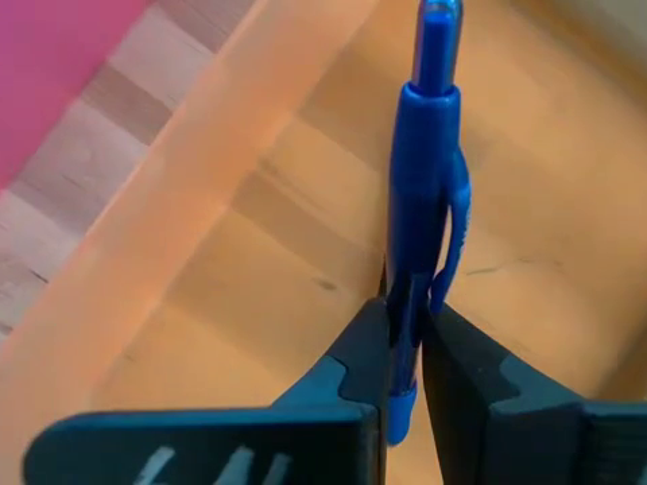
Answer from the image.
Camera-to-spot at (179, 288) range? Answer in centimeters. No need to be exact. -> From the look of it, the spot at (179, 288) is 18 cm from the camera.
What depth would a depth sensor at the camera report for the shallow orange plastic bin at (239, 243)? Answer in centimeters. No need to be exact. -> The image puts the shallow orange plastic bin at (239, 243) at a depth of 18 cm.
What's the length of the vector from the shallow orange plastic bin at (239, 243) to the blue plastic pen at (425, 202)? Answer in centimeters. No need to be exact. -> The distance separating the shallow orange plastic bin at (239, 243) and the blue plastic pen at (425, 202) is roughly 11 cm.
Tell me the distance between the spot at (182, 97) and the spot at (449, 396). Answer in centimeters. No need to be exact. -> The distance from the spot at (182, 97) to the spot at (449, 396) is 15 cm.
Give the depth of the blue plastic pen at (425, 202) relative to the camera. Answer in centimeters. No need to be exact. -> The blue plastic pen at (425, 202) sits 8 cm from the camera.
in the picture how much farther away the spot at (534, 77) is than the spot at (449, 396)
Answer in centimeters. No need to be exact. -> From the viewpoint, the spot at (534, 77) is farther than the spot at (449, 396) by approximately 10 cm.
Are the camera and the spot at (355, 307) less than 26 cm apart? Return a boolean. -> true
